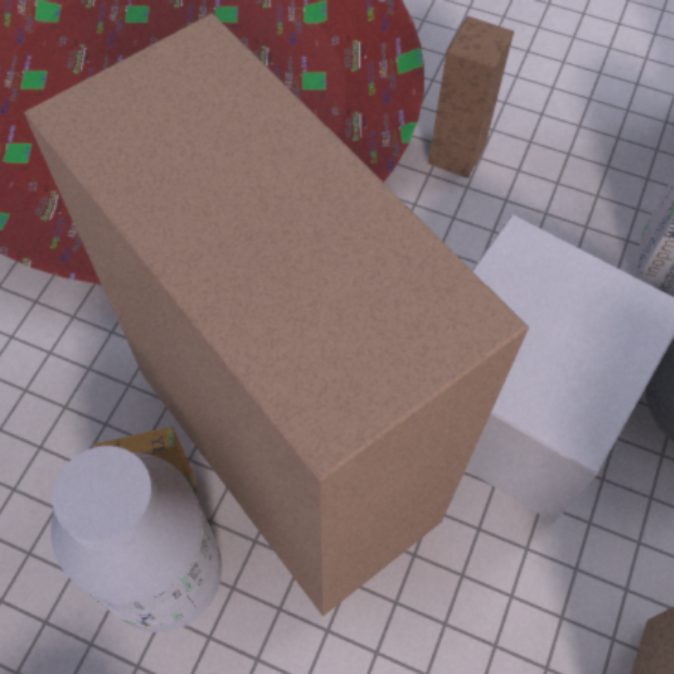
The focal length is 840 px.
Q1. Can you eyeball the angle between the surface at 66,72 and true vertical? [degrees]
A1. 90

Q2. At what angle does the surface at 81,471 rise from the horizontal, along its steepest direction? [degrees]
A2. 0

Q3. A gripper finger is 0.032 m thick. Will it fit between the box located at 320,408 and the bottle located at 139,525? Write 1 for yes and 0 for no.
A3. 0

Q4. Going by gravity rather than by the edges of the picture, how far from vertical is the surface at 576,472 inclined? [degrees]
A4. 1

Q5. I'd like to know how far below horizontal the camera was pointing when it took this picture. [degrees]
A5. 62

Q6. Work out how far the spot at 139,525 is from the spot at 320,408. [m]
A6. 0.091

